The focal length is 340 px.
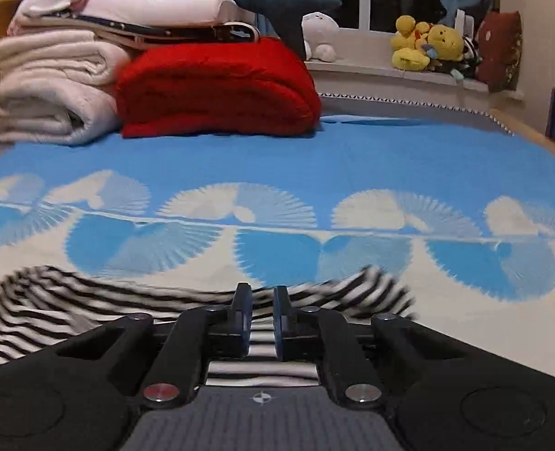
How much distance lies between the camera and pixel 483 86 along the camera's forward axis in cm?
121.0

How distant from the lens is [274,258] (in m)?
0.489

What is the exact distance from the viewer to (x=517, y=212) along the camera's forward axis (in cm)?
59.1

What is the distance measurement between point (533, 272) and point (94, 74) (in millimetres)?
1176

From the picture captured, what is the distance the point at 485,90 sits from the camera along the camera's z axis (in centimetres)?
121.4

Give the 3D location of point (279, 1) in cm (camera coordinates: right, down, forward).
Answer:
(1.3, -67.1, 87.3)

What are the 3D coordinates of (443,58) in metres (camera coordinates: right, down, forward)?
(0.742, -0.726, 1.257)

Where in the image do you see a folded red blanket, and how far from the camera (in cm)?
(217,89), 83.7 cm

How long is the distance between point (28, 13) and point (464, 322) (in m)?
1.386

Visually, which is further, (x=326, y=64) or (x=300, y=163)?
(x=326, y=64)

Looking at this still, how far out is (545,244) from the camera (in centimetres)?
49.4

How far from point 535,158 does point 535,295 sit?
0.684 meters

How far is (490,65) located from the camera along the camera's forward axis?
1170mm

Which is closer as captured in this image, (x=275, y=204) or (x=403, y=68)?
(x=275, y=204)

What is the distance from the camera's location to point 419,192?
0.656m

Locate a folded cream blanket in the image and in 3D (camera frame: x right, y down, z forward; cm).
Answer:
[52, 93], at (-67.9, -39.4, 81.8)

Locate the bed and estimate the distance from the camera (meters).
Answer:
(359, 162), 0.781 meters

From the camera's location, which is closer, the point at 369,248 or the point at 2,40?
the point at 369,248

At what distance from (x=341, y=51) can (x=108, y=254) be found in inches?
50.40

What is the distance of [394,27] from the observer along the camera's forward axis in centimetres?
187.0

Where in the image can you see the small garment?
[38, 318]
